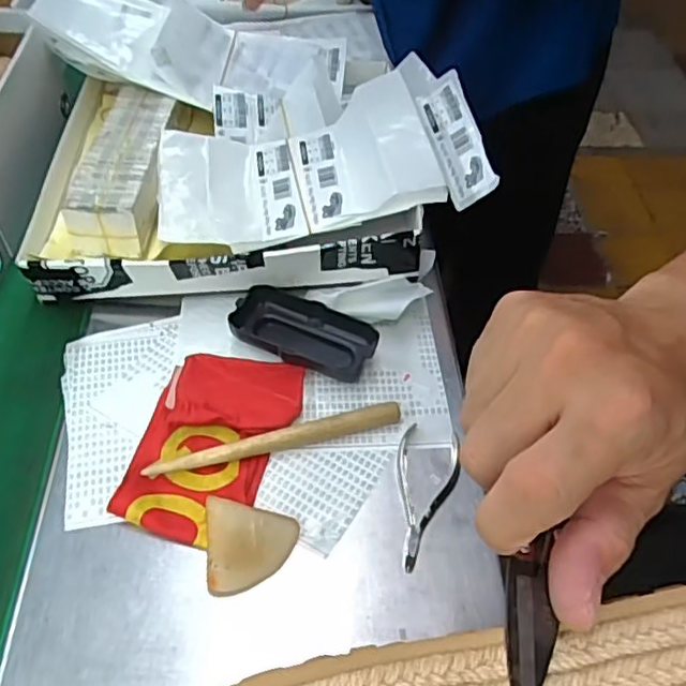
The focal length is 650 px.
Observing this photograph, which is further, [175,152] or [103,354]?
[175,152]

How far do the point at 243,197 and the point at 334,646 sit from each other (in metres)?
0.367

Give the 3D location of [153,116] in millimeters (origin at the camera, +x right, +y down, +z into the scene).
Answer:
(-177, -212, 610)

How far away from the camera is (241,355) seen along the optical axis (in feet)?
1.678

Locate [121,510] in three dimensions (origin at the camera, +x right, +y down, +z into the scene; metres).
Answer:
(-0.142, 0.108, 0.420)

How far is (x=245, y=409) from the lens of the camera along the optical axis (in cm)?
46.3

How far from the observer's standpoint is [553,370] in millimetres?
199

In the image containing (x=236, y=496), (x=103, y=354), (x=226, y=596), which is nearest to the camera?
(x=226, y=596)

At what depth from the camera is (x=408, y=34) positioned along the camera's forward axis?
744 mm

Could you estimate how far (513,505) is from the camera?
0.180 meters

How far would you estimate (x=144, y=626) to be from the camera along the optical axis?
38.3 cm

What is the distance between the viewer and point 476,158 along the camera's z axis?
55.0 centimetres

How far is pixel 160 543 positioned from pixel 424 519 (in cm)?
17.0

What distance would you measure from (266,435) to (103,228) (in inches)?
8.68

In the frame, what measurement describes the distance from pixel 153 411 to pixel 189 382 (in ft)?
0.106

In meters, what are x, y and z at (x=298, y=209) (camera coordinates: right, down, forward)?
(-0.038, -0.113, 0.552)

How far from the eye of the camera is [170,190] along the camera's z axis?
55.0cm

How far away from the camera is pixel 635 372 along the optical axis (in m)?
0.196

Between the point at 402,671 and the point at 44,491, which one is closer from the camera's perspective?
the point at 402,671

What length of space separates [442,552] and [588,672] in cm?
24.2

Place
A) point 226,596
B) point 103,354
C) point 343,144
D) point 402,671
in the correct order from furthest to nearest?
point 343,144, point 103,354, point 226,596, point 402,671

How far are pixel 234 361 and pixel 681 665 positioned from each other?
369mm
